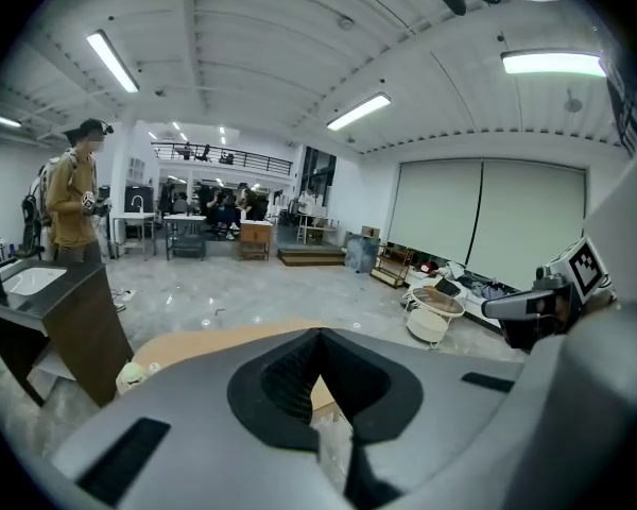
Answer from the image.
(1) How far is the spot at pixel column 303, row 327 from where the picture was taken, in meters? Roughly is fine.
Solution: 0.86m.
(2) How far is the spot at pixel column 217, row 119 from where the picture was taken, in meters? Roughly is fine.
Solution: 2.19m.
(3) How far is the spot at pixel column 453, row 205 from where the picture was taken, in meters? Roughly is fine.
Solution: 2.27m.
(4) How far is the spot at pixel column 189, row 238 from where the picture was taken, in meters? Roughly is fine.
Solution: 2.59m.
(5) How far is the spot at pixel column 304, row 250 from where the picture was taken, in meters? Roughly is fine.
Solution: 3.59m.
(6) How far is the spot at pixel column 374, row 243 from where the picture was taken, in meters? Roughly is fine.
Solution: 3.34m.
